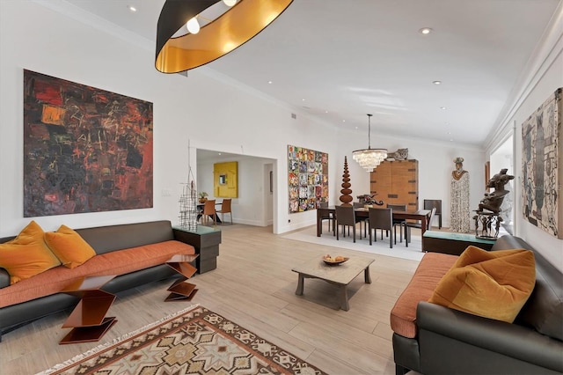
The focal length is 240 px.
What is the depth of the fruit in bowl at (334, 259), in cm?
318.9
